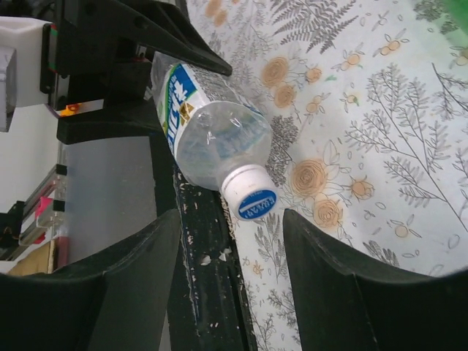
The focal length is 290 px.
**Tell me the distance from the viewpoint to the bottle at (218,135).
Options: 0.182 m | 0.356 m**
0.182 m

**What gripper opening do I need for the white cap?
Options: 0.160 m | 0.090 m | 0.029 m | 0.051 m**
0.029 m

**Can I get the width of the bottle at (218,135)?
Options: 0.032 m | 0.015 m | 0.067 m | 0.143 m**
0.067 m

